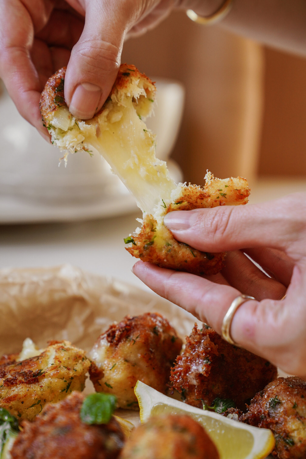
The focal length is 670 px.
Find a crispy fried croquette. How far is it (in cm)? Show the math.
Pixel: (139, 166)
Endpoints: (62, 69), (220, 269)
Span in pixels = sqrt((220 - 62)^2 + (269 - 69)^2) = 255 px
Physical span: about 12.2 cm
Depth = focal length * physical span / span in pixels = 670 * 12.2 / 255 = 32.1 cm
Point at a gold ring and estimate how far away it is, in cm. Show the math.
Pixel: (231, 316)
Endpoints: (223, 339), (241, 293)
Span in pixels = sqrt((241 - 223)^2 + (339 - 293)^2) = 49 px
Physical span: about 2.0 cm
Depth = focal length * physical span / span in pixels = 670 * 2.0 / 49 = 27.3 cm
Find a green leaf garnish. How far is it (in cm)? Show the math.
Pixel: (97, 408)
Endpoints: (81, 419), (116, 397)
Span in pixels = sqrt((116 - 81)^2 + (419 - 397)^2) = 41 px
Physical span: about 1.5 cm
Depth = focal length * physical span / span in pixels = 670 * 1.5 / 41 = 24.5 cm
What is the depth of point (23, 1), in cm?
37.1
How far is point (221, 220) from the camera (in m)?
0.278
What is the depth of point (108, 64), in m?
0.309
